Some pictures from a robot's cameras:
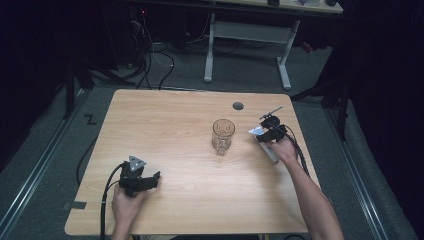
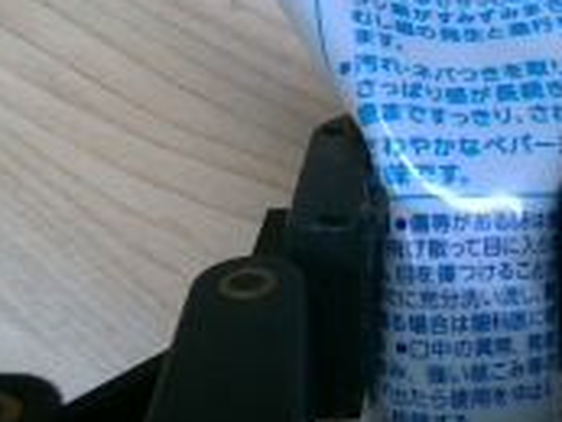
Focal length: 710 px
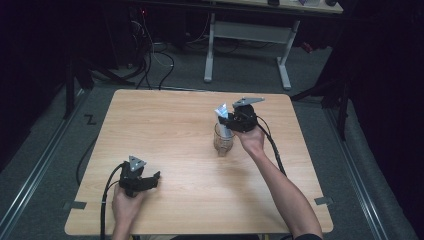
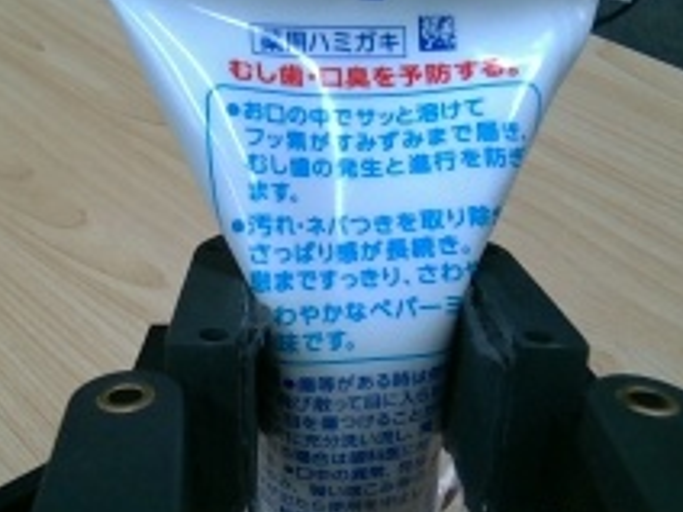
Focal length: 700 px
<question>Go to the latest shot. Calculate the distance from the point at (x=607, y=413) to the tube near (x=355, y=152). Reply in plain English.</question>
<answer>roughly 3.9 cm</answer>
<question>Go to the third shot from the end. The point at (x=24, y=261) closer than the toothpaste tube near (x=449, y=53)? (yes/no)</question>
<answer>No</answer>
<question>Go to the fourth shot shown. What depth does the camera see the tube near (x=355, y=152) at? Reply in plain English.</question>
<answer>The tube near (x=355, y=152) sits about 8.3 cm away.</answer>
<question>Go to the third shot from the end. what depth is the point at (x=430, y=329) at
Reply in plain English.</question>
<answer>Roughly 8.2 cm.</answer>
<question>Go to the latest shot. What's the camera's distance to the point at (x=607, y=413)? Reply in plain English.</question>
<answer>Close to 7.2 cm.</answer>
